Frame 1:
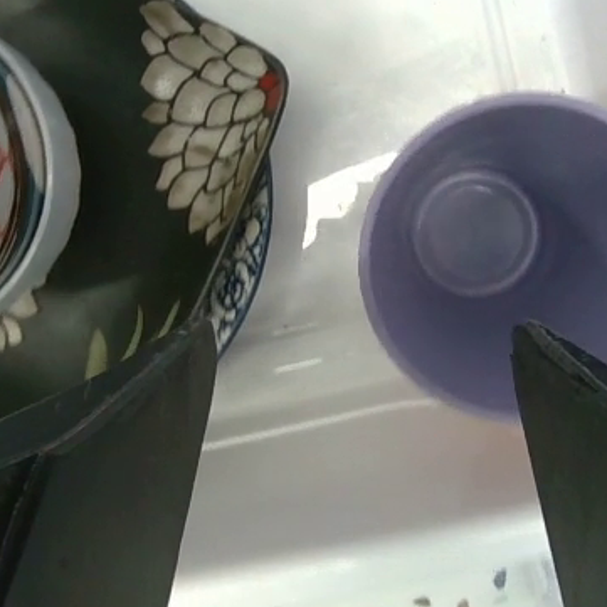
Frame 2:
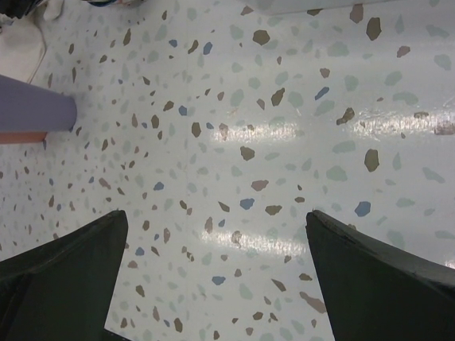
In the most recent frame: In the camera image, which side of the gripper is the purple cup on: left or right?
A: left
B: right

A

